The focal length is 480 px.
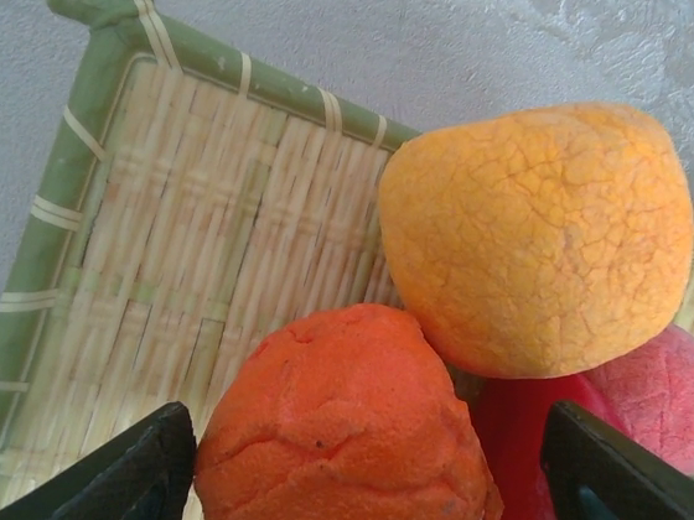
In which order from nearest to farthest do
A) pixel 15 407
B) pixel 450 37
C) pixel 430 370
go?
pixel 430 370, pixel 15 407, pixel 450 37

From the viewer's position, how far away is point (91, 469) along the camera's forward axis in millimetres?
68

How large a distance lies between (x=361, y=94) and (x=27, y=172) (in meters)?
0.09

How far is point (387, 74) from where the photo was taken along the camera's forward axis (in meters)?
0.15

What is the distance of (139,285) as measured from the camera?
0.12 meters

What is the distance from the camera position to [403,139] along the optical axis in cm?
13.5

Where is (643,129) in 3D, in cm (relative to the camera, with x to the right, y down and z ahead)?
(5.5, -2.4, 8.7)

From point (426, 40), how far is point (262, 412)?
0.12m

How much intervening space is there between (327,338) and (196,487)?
3.5 cm

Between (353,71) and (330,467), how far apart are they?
114 mm

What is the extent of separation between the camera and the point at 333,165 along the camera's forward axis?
130 mm

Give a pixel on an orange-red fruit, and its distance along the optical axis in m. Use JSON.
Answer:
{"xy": [342, 448], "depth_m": 0.073}

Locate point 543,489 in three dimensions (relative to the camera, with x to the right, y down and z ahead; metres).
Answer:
(0.041, 0.047, 0.098)

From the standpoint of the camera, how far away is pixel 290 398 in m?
0.08

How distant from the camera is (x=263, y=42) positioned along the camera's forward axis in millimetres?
138

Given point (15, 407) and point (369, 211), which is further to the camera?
point (369, 211)

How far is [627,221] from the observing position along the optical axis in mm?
82

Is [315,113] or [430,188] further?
[315,113]
